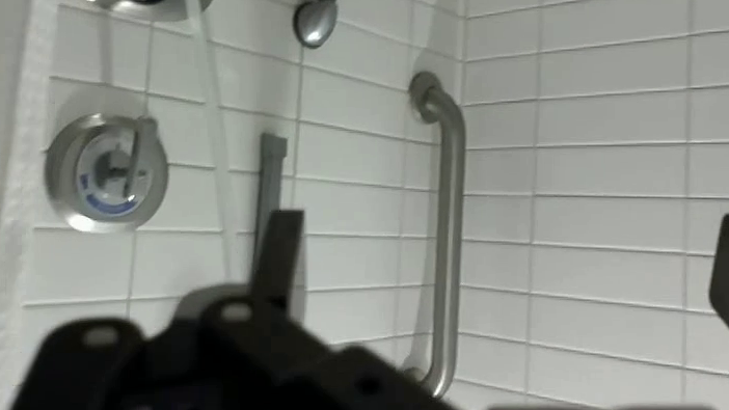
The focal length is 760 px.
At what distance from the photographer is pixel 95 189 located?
2.549 feet

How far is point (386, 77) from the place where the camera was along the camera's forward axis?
1.121 meters

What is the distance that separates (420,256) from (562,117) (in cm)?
29.9

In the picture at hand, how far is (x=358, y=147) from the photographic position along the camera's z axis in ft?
3.523

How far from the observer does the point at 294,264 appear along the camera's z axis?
0.136 metres

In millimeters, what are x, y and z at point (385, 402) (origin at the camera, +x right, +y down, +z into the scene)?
(2, 23, 90)

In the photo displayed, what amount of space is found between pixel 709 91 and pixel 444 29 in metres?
0.423

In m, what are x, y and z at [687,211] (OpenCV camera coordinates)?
(0.422, 0.008, 0.991)

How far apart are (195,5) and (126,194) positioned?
0.232m

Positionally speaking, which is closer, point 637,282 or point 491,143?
point 637,282

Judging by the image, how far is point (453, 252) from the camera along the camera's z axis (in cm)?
113.6

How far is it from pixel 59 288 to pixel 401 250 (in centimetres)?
51.2

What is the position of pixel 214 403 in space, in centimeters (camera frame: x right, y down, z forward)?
(-2.2, 3.0, 11.6)

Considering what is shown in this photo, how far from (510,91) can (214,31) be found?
0.496 metres

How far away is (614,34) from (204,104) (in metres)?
0.589

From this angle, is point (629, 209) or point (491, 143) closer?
point (629, 209)

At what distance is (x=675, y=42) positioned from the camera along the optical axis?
1014 mm

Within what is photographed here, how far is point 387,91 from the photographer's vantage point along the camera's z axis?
3.676 feet

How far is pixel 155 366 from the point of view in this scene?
0.112 m

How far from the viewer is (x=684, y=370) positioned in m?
0.982

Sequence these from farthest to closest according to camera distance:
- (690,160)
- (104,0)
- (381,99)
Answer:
(381,99) > (690,160) > (104,0)

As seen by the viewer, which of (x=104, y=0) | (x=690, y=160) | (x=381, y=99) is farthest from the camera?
(x=381, y=99)

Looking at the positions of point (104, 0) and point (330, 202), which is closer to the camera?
point (104, 0)
